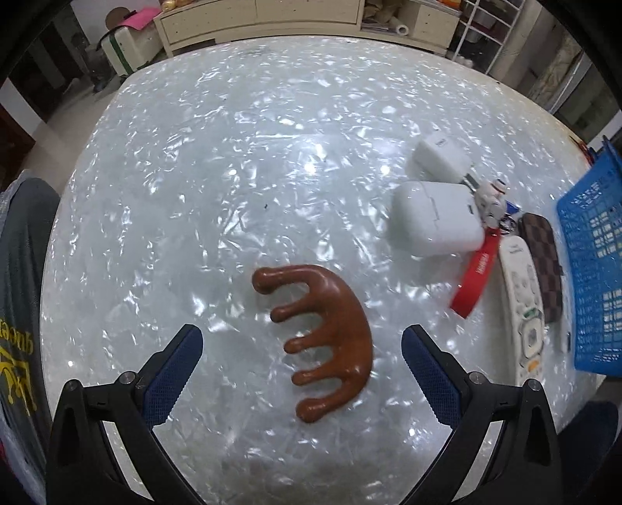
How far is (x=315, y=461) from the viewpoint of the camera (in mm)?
121

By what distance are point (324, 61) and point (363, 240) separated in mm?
246

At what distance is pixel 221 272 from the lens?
15.6 cm

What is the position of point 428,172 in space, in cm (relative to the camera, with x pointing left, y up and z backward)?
(-10.5, 7.4, -17.8)

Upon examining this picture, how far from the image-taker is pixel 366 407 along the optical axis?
133 millimetres

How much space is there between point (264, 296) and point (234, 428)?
98 mm

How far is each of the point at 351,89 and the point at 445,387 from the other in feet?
0.886

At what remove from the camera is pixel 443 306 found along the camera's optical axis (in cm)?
15.1

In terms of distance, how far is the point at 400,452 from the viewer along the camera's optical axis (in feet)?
0.398

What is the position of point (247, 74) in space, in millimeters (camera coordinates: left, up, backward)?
(71, 219, -217)

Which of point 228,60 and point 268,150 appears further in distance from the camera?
point 228,60

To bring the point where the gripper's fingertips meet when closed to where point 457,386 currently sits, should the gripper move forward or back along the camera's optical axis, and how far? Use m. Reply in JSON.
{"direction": "back", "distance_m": 0.072}

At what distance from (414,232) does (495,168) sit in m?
0.169

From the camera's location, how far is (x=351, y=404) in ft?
0.438

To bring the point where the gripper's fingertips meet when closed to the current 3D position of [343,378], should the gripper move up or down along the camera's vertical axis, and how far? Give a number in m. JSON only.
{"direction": "down", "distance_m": 0.036}

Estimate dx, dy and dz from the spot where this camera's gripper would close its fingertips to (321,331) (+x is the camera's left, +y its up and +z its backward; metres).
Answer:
(-0.009, -0.008, -0.003)

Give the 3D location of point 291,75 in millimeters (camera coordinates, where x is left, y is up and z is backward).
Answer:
(17, 208, -215)

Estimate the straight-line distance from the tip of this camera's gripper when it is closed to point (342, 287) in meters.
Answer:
0.029

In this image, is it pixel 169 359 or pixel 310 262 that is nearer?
pixel 169 359

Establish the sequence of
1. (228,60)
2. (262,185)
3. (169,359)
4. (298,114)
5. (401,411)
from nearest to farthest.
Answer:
(169,359) → (401,411) → (262,185) → (298,114) → (228,60)

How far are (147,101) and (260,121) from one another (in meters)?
0.184

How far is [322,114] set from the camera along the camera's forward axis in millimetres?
196

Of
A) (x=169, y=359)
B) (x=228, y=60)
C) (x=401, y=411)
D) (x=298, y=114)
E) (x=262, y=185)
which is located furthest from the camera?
(x=228, y=60)

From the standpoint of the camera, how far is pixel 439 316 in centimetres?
14.9

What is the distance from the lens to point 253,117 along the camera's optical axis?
195 millimetres

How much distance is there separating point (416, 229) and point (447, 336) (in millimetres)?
83
